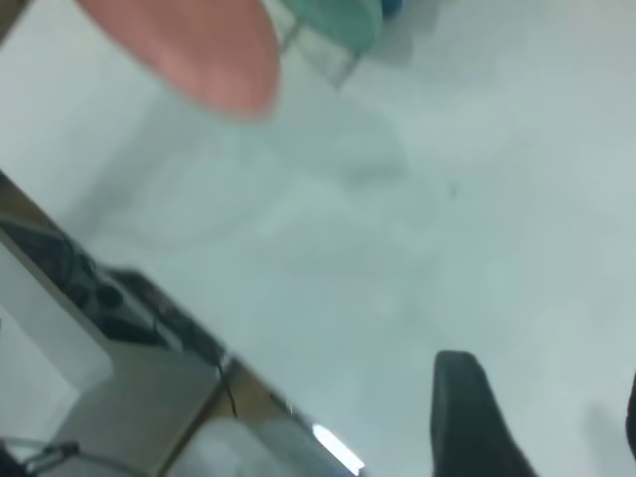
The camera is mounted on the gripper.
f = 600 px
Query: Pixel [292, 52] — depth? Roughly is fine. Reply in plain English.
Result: The range from the camera to pixel [292, 52] is 64 centimetres.
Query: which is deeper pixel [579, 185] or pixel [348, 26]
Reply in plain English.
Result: Between pixel [579, 185] and pixel [348, 26], the one lying at greater depth is pixel [348, 26].
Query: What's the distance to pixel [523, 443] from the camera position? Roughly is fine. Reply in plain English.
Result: Measured from the camera, pixel [523, 443] is 45 centimetres away.
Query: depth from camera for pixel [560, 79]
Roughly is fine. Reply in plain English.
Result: The camera sees pixel [560, 79] at a depth of 51 centimetres.
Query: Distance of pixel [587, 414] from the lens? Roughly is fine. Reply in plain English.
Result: Looking through the camera, pixel [587, 414] is about 44 centimetres away.
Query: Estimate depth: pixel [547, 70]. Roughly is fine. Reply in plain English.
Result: Looking through the camera, pixel [547, 70] is about 52 centimetres away.
